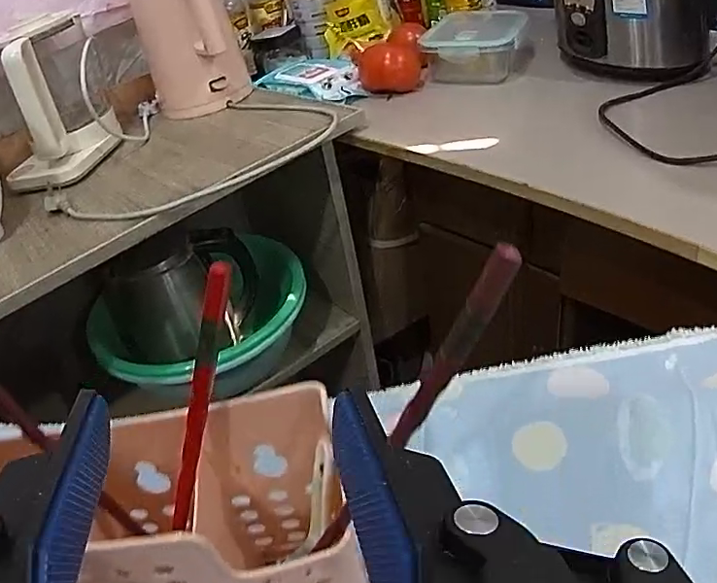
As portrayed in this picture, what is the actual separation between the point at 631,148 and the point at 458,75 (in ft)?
1.022

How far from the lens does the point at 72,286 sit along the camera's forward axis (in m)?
0.927

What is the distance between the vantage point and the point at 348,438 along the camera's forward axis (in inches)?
4.41

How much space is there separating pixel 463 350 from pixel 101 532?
0.653ft

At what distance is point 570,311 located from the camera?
0.805 m

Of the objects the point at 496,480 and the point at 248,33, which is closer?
the point at 496,480

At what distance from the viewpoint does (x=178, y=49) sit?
79.4 cm

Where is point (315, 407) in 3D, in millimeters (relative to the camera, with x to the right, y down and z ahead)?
(-17, 49, 251)

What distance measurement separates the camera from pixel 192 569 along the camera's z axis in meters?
0.216

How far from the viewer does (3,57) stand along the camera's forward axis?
620 millimetres

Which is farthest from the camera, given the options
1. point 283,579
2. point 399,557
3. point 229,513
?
point 229,513

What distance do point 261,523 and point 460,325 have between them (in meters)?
0.183

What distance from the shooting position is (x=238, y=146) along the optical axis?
726mm

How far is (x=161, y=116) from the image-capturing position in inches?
35.22

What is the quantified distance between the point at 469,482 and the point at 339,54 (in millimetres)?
765

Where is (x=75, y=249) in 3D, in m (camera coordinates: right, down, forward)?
(-0.296, -0.043, 0.584)

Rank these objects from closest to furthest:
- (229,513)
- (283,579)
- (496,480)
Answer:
(283,579) < (229,513) < (496,480)

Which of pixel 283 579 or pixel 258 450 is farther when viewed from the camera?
pixel 258 450

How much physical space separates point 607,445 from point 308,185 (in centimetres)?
60.4

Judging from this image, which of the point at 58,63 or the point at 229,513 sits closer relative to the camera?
the point at 229,513

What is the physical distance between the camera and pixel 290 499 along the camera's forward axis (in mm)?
291

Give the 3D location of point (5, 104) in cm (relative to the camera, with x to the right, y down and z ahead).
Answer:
(-52.5, -28.6, 76.9)

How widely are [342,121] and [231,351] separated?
0.332 meters
